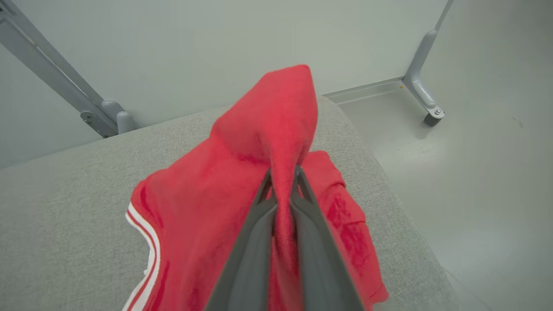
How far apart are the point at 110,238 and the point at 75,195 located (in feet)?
0.253

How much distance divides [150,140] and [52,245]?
150 millimetres

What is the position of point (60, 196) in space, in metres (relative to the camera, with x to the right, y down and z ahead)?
(-0.251, 0.047, 0.236)

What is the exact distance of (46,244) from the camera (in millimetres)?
208

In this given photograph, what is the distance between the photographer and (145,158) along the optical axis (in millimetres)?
264

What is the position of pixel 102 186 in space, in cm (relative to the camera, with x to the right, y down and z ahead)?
(-20.4, 3.6, 24.3)

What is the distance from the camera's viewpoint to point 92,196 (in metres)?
0.236

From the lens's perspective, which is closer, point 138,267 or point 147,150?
point 138,267

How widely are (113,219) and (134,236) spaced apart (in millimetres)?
34

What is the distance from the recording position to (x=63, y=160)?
26.8 centimetres

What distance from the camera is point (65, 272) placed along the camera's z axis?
195mm

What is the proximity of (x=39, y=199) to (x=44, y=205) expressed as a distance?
1.3 centimetres

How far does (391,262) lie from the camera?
0.656ft

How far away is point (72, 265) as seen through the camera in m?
0.198

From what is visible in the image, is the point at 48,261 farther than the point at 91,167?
No

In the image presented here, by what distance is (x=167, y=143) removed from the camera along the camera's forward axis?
0.909 ft

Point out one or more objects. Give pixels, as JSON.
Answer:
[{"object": "garment", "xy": [267, 129]}, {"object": "pale floor", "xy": [475, 172]}, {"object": "caster", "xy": [433, 120]}]
